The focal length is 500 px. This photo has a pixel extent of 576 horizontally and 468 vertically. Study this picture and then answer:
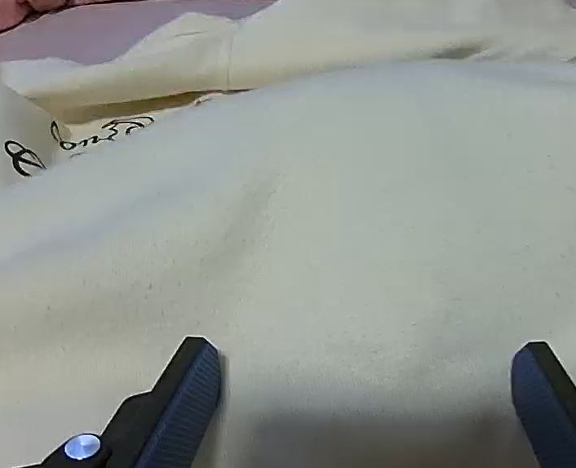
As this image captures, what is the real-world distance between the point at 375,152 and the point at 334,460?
0.253 feet

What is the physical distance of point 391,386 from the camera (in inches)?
4.05

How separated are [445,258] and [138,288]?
7.5cm

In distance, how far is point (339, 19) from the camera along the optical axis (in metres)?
0.30

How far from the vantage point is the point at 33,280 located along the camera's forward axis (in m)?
0.12

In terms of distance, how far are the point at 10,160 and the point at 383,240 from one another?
0.595 feet

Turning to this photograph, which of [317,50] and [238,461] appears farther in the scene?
[317,50]

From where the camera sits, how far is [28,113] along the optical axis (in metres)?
0.24

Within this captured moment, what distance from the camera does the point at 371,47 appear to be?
0.28 meters

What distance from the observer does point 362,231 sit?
119mm

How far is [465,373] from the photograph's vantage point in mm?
103

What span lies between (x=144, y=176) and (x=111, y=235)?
0.03m

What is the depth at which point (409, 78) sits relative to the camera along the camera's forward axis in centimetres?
14.4

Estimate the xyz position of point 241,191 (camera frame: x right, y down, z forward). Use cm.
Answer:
(-1.2, -1.1, 12.8)

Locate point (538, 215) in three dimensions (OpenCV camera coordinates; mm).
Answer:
(62, -4, 114)

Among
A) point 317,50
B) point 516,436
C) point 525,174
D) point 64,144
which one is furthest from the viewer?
point 317,50

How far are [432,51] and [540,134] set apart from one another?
0.17 metres

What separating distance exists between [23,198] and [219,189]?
8.1cm

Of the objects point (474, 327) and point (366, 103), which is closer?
point (474, 327)

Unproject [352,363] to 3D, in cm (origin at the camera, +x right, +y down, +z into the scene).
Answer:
(1.4, 2.8, 10.6)

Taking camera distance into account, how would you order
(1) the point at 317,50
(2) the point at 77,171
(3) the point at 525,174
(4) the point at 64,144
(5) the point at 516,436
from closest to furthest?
(5) the point at 516,436 < (3) the point at 525,174 < (2) the point at 77,171 < (4) the point at 64,144 < (1) the point at 317,50

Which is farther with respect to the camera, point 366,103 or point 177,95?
point 177,95

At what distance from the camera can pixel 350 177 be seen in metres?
0.13
